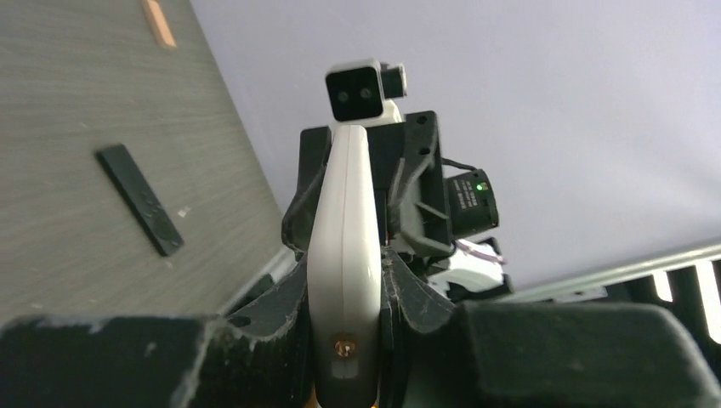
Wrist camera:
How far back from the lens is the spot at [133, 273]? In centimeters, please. 42.6 centimeters
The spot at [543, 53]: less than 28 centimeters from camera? no
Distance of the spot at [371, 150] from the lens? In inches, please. 10.6 inches
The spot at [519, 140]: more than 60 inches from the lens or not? no
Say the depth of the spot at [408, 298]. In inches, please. 3.4 inches
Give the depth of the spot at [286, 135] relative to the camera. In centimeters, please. 80.9 centimeters
